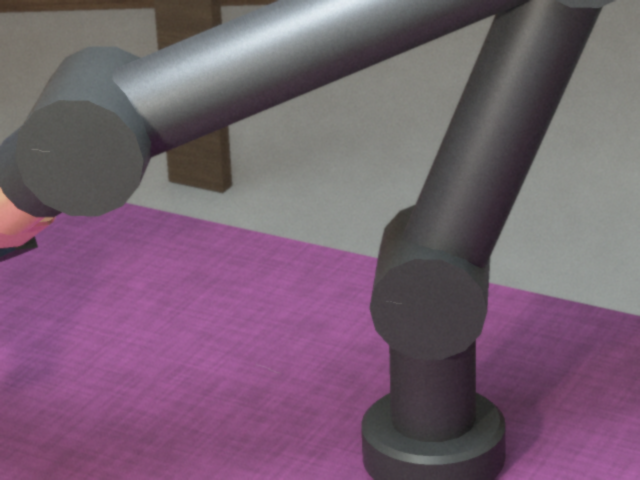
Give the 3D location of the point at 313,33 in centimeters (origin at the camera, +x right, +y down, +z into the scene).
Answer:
(-0.4, -12.1, 113.5)

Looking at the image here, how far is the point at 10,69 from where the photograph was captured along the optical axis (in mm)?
4248

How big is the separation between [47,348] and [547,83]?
51.3 centimetres

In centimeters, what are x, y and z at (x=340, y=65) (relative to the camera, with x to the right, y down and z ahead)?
(1.2, -10.3, 114.6)

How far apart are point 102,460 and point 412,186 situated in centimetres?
232.2

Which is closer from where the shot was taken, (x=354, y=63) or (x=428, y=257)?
(x=354, y=63)

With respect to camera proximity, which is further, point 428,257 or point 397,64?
point 397,64

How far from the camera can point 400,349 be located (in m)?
1.269

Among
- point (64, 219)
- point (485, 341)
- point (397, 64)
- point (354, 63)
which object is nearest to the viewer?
point (354, 63)

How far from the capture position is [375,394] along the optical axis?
1.436 meters

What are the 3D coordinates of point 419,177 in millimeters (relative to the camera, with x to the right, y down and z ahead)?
(190, -119, 3690)

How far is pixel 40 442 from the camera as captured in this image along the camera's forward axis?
54.94 inches

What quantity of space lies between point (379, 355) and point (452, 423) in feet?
0.604

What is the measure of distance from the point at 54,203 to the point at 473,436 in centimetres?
35.1

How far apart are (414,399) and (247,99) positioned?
270 mm

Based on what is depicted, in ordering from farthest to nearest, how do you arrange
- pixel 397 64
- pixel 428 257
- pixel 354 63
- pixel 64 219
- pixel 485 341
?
pixel 397 64 > pixel 64 219 > pixel 485 341 > pixel 428 257 > pixel 354 63

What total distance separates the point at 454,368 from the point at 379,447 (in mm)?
78

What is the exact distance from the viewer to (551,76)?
118.5cm

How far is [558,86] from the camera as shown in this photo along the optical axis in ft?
3.919

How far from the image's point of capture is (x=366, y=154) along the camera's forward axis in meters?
3.790

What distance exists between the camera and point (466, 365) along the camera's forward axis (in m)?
1.298

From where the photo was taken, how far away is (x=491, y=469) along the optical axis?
1320 millimetres

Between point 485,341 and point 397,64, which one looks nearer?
point 485,341
